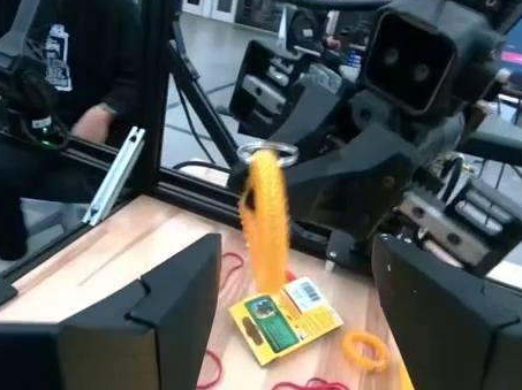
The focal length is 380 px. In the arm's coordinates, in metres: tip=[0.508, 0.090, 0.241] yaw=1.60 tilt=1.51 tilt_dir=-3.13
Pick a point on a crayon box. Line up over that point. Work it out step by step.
Crayon box: at (285, 314)
Where the gripper would land: below the picture
Offset right in the picture ≈ 0.061 m
Offset up in the picture ≈ 0.220 m
Picture right, in the arm's axes = (cos(yaw), sin(yaw)) = (cos(1.60), sin(1.60)) = (-0.029, 1.000)
Picture up, in the arm's axes = (-sin(yaw), cos(yaw)) = (-1.000, -0.029)
Move = offset right · picture right + offset up · picture up = 0.061 · (-0.029, 1.000) + 0.220 · (-1.000, -0.029) = (-0.222, 0.055) m
Goal = tip + move = (0.508, 0.090) + (-0.222, 0.055) = (0.286, 0.145) m
Length of the move = √((-0.222)² + 0.055²) = 0.229 m
Lined up to begin with (within 0.02 m)? 0.229 ≥ 0.02, so no
